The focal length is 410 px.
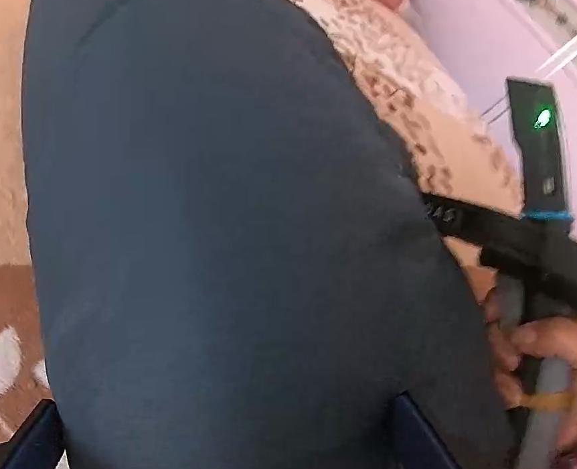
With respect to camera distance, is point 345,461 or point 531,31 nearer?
point 345,461

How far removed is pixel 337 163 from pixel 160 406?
0.086 meters

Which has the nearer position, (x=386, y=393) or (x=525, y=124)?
(x=386, y=393)

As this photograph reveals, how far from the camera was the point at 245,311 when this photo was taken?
0.319 feet

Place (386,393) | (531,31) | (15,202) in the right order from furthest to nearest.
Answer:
(531,31), (15,202), (386,393)

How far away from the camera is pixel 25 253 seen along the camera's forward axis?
0.555ft

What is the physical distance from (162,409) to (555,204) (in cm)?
19.2

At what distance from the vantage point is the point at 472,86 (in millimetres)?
1632

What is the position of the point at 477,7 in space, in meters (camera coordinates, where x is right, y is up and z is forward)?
(0.919, 1.083, 1.570)

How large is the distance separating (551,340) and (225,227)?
162 millimetres

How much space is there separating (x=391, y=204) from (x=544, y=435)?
0.502 ft

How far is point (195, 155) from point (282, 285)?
0.042 meters

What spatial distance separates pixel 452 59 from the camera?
1.697m

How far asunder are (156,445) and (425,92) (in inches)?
30.61

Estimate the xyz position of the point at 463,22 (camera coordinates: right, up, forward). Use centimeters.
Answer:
(85.5, 101.8, 163.5)

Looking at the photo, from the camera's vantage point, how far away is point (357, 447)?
0.102 m

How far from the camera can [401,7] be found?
1.135 meters

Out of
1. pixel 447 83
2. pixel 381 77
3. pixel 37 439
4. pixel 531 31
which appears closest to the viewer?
pixel 37 439

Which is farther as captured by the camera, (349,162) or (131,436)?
(349,162)

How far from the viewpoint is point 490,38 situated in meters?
1.539

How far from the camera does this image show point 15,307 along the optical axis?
15.3cm

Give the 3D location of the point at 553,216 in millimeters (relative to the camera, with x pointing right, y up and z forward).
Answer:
(129, 13, 168)

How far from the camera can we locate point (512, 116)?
0.189 metres
